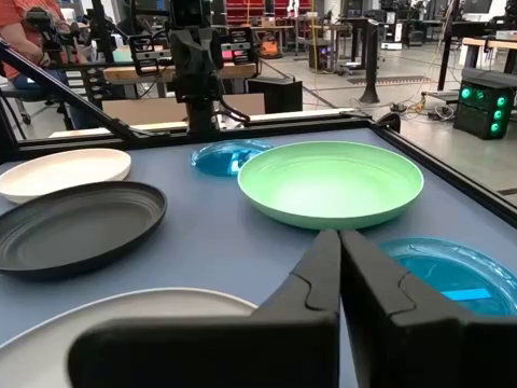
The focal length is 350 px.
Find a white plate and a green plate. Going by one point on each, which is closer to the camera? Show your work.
White plate: at (69, 168), depth ≈ 63.0 cm
Green plate: at (325, 184), depth ≈ 56.2 cm
Depths: 56.2 < 63.0
Answer: green plate
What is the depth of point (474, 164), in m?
2.94
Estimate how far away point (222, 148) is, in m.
0.67
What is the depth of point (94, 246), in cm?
41.3
